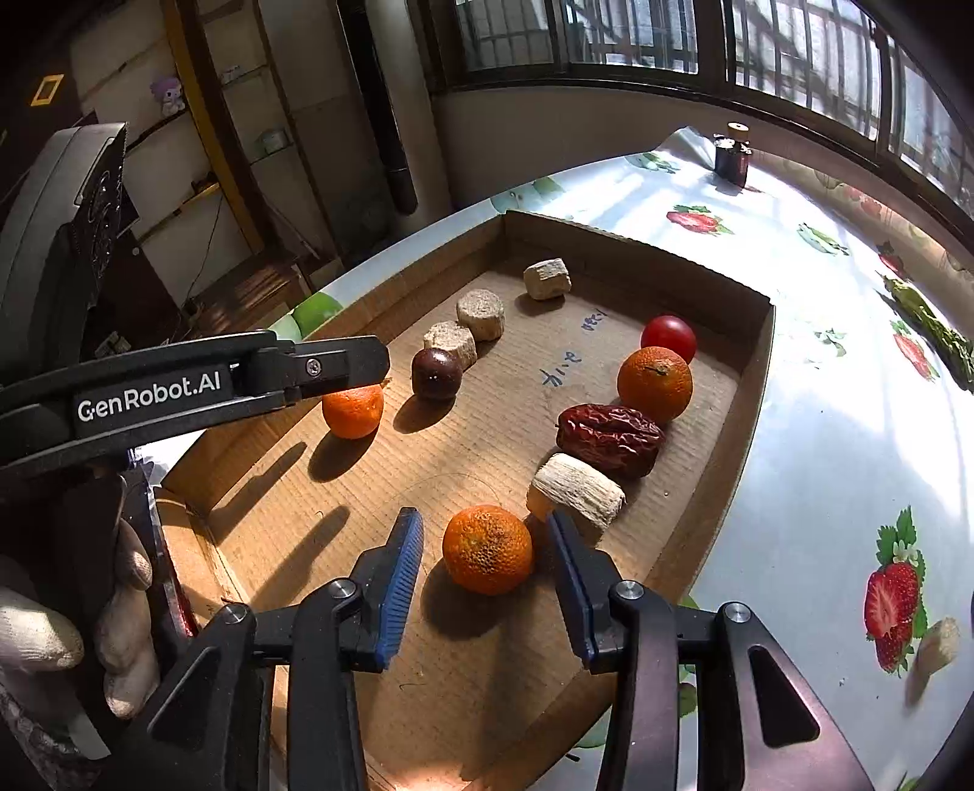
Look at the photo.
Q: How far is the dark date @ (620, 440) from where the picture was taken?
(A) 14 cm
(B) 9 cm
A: A
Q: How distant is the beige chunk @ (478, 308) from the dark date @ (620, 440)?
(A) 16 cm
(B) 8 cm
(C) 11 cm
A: C
